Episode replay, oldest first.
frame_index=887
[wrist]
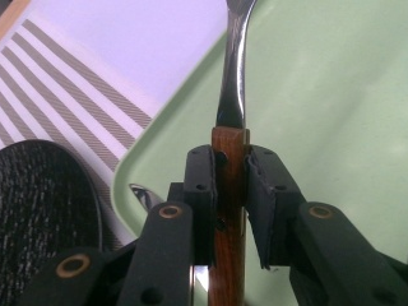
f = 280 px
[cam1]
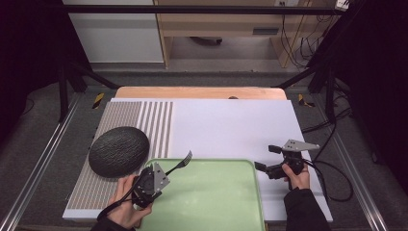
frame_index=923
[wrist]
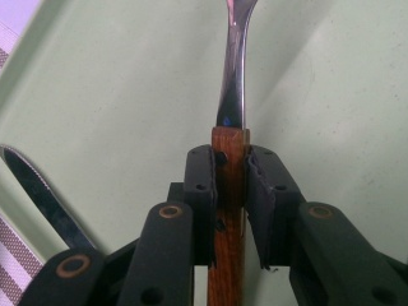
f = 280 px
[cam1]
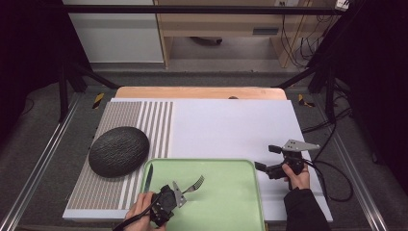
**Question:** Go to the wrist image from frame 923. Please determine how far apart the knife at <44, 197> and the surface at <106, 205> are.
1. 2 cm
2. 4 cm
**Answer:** 2

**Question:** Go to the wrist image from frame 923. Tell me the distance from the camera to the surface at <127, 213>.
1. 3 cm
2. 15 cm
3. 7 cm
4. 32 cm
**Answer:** 2

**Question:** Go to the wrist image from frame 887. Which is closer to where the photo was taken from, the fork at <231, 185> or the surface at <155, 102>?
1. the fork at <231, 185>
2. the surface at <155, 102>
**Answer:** 1

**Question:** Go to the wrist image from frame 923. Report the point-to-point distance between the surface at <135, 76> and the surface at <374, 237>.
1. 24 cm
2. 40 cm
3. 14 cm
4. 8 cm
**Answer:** 3

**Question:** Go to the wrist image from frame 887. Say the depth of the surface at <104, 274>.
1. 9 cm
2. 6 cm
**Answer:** 2

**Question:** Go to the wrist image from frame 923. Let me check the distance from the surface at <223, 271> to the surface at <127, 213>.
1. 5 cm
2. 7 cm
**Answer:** 2

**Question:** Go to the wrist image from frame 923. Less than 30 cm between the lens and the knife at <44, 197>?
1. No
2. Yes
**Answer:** 2

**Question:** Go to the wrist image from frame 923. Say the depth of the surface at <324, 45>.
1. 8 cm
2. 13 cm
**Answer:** 2

